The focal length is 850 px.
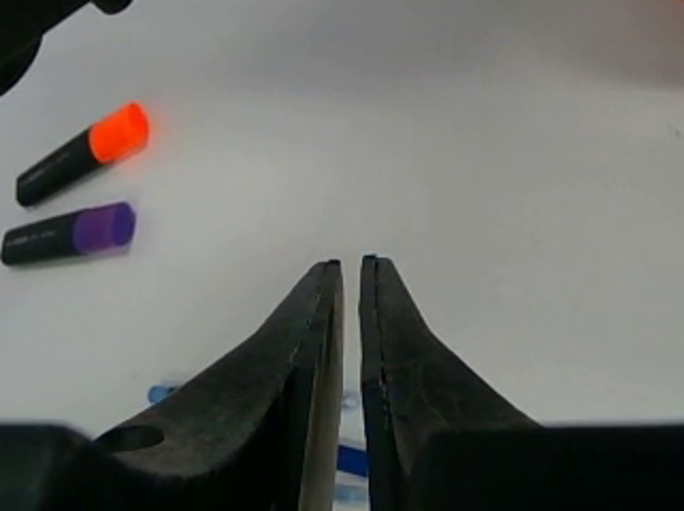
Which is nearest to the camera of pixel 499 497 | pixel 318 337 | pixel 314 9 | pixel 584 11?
pixel 499 497

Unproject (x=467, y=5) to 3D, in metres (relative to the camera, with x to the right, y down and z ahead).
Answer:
(0.060, -0.119, 0.388)

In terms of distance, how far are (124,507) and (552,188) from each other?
0.319 m

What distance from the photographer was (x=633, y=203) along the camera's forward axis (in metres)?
0.317

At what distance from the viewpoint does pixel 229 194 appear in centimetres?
44.2

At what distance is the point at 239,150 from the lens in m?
0.447

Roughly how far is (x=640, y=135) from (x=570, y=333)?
82 millimetres

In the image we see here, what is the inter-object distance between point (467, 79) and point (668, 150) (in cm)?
10.0

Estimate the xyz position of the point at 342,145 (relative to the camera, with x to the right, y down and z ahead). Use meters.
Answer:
(0.000, -0.053, 0.407)

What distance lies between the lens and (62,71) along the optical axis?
565 mm

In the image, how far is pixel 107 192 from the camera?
498 millimetres

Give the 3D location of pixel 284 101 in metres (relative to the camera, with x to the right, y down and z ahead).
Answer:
(-0.030, -0.081, 0.439)

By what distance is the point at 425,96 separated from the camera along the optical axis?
15.25 inches

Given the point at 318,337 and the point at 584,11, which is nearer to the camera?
the point at 318,337

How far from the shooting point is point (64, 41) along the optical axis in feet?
1.884

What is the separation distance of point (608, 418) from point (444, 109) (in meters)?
0.154

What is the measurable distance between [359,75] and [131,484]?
0.392m

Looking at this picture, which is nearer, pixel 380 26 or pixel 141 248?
pixel 380 26

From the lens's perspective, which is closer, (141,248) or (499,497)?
(499,497)

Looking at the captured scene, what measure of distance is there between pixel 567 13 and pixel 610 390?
0.533 ft

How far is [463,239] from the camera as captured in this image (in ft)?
1.164

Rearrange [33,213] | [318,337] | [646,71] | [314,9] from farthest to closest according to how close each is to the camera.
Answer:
[33,213]
[314,9]
[646,71]
[318,337]

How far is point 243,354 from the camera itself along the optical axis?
105 millimetres
